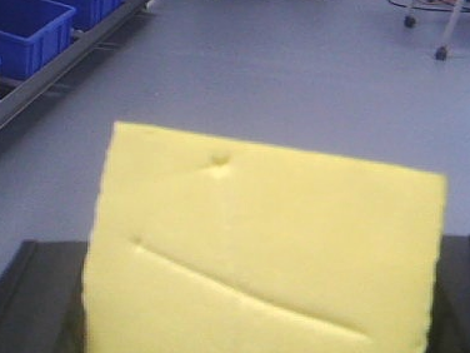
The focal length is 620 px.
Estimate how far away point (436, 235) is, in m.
0.092
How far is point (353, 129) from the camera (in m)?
2.292
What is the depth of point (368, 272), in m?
0.089
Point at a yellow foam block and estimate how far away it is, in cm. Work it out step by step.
Location: (260, 276)
Endpoints: (85, 275), (427, 319)
Span in pixels = sqrt((427 - 85)**2 + (319 - 275)**2) = 345 px
True span ~ 5.1 cm
Distance from the camera = focal length * true span / span in pixels = 620 * 5.1 / 345 = 9.2 cm
